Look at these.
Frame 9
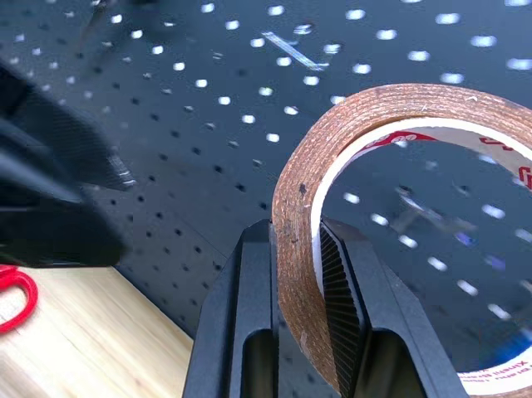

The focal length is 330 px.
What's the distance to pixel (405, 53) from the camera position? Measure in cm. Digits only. 17.2
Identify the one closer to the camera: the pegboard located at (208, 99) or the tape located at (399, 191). tape
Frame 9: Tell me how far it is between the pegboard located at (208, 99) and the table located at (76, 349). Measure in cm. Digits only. 21.8
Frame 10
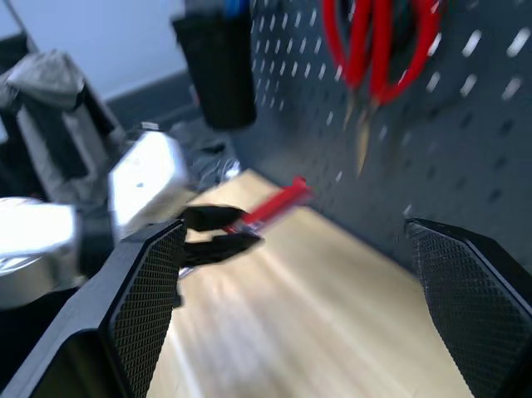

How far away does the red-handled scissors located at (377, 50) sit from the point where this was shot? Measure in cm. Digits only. 21.4
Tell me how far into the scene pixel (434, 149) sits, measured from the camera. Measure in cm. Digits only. 23.6
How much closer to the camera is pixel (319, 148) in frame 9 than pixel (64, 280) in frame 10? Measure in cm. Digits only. 11.2
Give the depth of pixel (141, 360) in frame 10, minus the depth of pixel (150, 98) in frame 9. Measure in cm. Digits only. -17.9
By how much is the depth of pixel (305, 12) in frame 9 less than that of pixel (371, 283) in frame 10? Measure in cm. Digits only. 16.2
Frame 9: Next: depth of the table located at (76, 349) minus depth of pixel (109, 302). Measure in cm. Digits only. -4.6
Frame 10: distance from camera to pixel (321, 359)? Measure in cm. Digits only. 29.6
